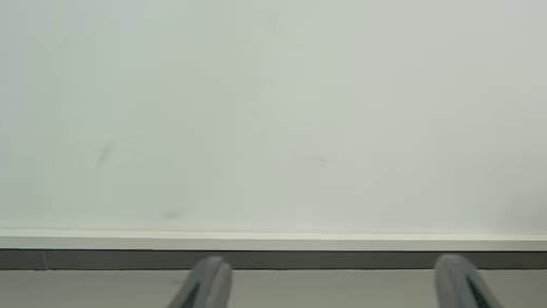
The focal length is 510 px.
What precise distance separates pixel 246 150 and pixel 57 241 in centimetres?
30.0

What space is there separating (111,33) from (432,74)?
0.391 metres

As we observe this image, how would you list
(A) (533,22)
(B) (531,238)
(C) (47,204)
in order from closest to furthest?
(A) (533,22), (C) (47,204), (B) (531,238)

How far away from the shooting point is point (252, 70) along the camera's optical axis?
65.2cm

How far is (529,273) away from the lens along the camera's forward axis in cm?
83.5

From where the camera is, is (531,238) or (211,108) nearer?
(211,108)

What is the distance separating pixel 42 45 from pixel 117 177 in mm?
184

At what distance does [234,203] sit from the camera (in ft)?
2.437

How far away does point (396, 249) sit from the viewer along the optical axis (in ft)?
2.578

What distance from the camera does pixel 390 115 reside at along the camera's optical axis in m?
0.692

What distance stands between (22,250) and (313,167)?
43.4cm

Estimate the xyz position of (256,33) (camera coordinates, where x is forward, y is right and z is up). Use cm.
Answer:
(63.0, -1.7, 13.9)

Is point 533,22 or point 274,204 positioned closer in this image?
point 533,22

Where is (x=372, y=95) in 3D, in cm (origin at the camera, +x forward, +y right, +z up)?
(67.5, 13.1, 7.5)

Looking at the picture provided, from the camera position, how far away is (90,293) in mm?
736

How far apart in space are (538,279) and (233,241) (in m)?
0.526

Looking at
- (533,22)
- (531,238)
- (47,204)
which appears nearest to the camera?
(533,22)

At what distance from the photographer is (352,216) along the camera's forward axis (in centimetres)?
76.9

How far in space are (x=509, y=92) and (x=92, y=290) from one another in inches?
25.56

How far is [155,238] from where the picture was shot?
75.0 centimetres

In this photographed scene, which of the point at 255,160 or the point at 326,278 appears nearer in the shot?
the point at 255,160

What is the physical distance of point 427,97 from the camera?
68.1 cm

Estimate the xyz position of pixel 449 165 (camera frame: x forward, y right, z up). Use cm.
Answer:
(73.4, 25.8, -1.5)
